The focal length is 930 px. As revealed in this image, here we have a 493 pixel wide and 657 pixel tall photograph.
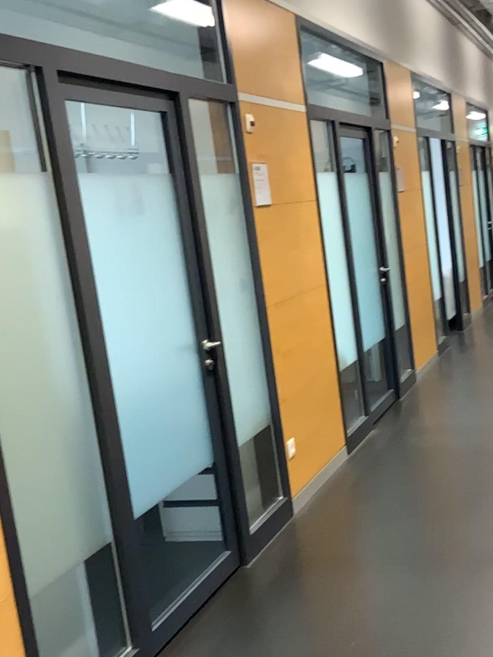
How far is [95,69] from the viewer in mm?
3268

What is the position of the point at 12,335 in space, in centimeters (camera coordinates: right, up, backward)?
(-68, -2, -278)

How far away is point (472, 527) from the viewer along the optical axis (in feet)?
13.7

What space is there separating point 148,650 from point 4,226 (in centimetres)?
157

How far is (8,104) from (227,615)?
2.03 m

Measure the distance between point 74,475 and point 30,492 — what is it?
0.28 m

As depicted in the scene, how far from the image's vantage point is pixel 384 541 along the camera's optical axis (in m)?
4.16

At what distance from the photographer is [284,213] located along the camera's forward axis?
189 inches

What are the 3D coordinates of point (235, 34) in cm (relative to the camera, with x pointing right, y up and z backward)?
(-5, 145, -467)

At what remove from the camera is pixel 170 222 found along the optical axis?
3.83 m

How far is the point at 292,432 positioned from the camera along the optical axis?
479cm

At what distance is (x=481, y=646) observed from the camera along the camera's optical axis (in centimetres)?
305

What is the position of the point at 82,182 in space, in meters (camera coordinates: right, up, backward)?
(-0.54, 0.49, -3.18)

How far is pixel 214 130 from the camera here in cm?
427

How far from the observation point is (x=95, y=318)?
10.4 ft
